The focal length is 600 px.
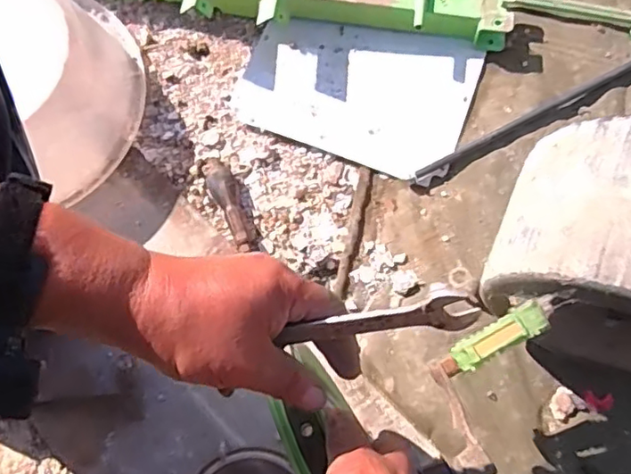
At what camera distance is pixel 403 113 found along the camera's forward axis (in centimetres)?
77.2

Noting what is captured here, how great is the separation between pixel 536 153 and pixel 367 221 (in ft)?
0.73

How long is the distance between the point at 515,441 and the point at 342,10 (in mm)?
558

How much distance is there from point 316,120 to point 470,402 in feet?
1.26

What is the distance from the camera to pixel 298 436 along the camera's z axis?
15.78 inches

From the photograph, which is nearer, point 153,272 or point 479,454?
point 153,272

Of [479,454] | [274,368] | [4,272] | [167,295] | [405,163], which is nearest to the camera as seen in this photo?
[4,272]

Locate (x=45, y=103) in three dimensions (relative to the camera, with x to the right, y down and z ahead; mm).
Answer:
(-307, -152, 673)

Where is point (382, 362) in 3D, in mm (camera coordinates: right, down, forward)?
(76, 143, 687)

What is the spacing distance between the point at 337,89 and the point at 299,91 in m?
0.05

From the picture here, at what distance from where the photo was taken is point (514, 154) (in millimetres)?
746

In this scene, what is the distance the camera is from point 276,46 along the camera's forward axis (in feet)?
2.61

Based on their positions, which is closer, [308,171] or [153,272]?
[153,272]

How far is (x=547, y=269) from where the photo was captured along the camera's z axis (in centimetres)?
49.7

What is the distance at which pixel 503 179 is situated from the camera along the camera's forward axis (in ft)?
2.42

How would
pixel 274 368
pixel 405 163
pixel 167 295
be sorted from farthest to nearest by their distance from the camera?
1. pixel 405 163
2. pixel 274 368
3. pixel 167 295

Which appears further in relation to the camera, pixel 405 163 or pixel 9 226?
pixel 405 163

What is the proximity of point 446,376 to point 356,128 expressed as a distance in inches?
14.02

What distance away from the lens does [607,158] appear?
0.51 metres

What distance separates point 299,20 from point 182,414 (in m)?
0.52

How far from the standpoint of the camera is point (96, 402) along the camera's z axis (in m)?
0.67

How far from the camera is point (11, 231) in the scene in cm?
27.1

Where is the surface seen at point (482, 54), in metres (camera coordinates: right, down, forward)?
(0.217, -0.238, 0.779)
